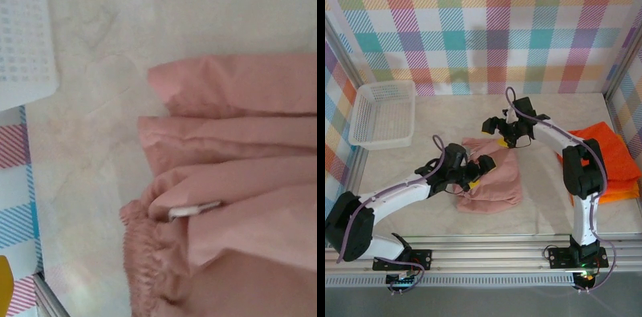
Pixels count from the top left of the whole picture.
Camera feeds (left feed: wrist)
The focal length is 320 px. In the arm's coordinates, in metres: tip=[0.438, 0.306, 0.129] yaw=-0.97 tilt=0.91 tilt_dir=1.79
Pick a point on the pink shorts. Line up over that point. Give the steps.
Pink shorts: at (287, 199)
Going straight down, the gripper lands at: (289, 215)
Error right in the picture ≈ -0.003 m
Error up in the picture ≈ 0.007 m
Picture right, in the arm's axes = (cos(yaw), sin(yaw)) = (cos(-0.97), sin(-0.97)) = (0.565, -0.825)
Picture up, in the arm's axes = (-sin(yaw), cos(yaw)) = (0.825, 0.565)
Move = error right × picture right + error up × picture up = -0.003 × (0.565, -0.825) + 0.007 × (0.825, 0.565) = (0.004, 0.006) m
Goal = tip + move = (0.438, 0.306) + (0.004, 0.006) = (0.442, 0.312) m
Length of the move = √(0.004² + 0.006²) = 0.007 m
Lined up before the move (within 0.02 m)? 0.007 < 0.02, so yes
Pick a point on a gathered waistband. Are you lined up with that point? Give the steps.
Gathered waistband: at (147, 270)
Going straight down, the gripper lands at: (289, 215)
Error right in the picture ≈ -0.106 m
Error up in the picture ≈ -0.072 m
Picture right, in the arm's axes = (cos(yaw), sin(yaw)) = (cos(-0.97), sin(-0.97)) = (0.565, -0.825)
Picture up, in the arm's axes = (-sin(yaw), cos(yaw)) = (0.825, 0.565)
Move = error right × picture right + error up × picture up = -0.106 × (0.565, -0.825) + (-0.072) × (0.825, 0.565) = (-0.119, 0.047) m
Goal = tip + move = (0.438, 0.306) + (-0.119, 0.047) = (0.319, 0.353) m
Length of the move = √((-0.119)² + 0.047²) = 0.128 m
Lined up (within 0.02 m)? 0.128 ≥ 0.02, so no
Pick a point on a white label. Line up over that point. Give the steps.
White label: at (195, 209)
Going straight down, the gripper lands at: (289, 215)
Error right in the picture ≈ -0.062 m
Error up in the picture ≈ -0.014 m
Picture right, in the arm's axes = (cos(yaw), sin(yaw)) = (cos(-0.97), sin(-0.97)) = (0.565, -0.825)
Picture up, in the arm's axes = (-sin(yaw), cos(yaw)) = (0.825, 0.565)
Move = error right × picture right + error up × picture up = -0.062 × (0.565, -0.825) + (-0.014) × (0.825, 0.565) = (-0.047, 0.043) m
Goal = tip + move = (0.438, 0.306) + (-0.047, 0.043) = (0.391, 0.349) m
Length of the move = √((-0.047)² + 0.043²) = 0.064 m
Lined up before the move (within 0.02 m)? 0.064 ≥ 0.02, so no
